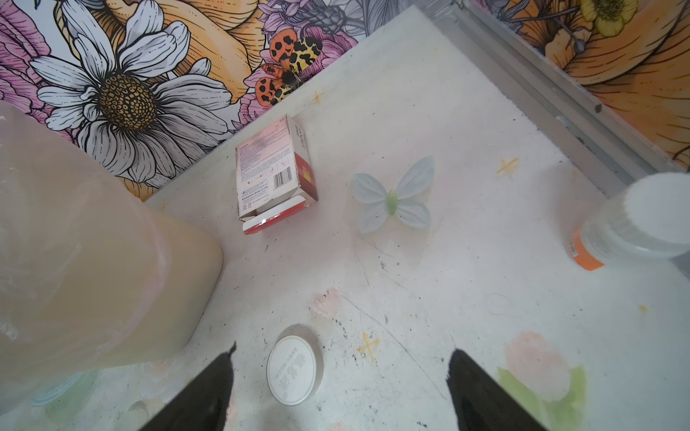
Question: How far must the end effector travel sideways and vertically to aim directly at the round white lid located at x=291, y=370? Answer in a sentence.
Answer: To line the gripper up with the round white lid located at x=291, y=370, it should move 5.4 cm left and 16.4 cm down.

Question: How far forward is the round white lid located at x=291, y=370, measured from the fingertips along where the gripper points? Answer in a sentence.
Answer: Along the tool axis, the round white lid located at x=291, y=370 sits beyond the tool tip by 10.8 cm.

